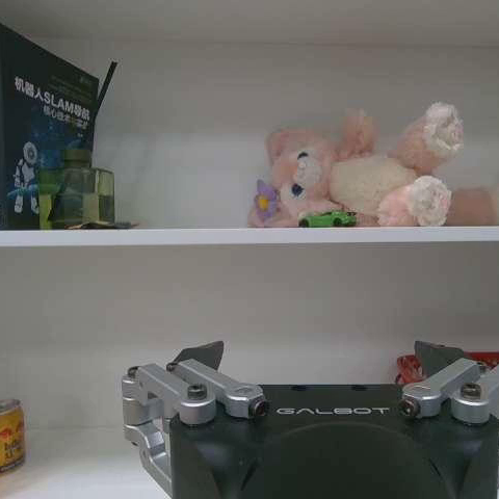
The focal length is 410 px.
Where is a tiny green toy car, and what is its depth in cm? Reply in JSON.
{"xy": [333, 218], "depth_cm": 55.2}
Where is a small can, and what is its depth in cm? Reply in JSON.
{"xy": [7, 416], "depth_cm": 58.0}
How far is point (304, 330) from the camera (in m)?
0.735
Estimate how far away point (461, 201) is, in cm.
68.3
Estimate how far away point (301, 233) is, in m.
0.486
